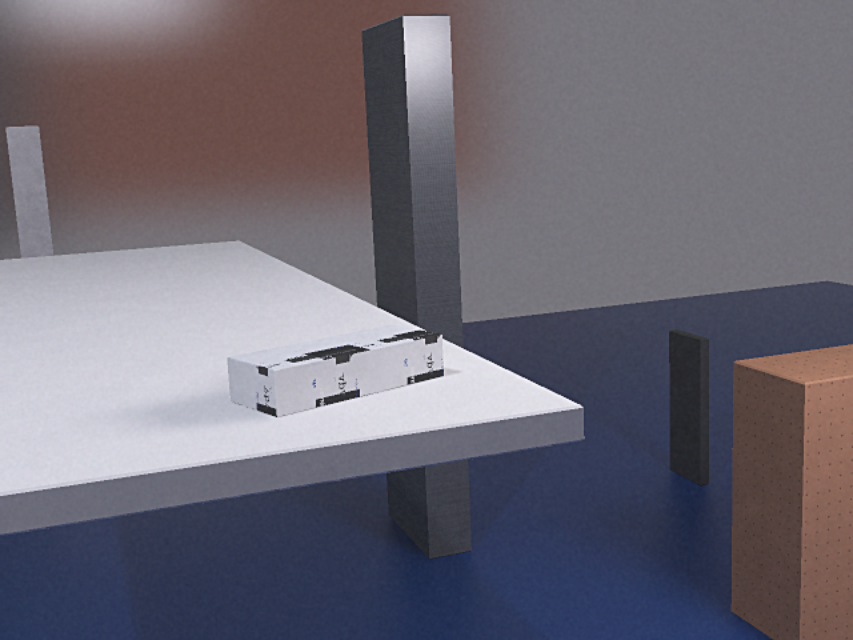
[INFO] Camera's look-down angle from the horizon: 11 deg
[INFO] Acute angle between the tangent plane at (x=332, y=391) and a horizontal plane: 90 deg
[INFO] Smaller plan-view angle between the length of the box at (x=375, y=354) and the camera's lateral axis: 40 deg
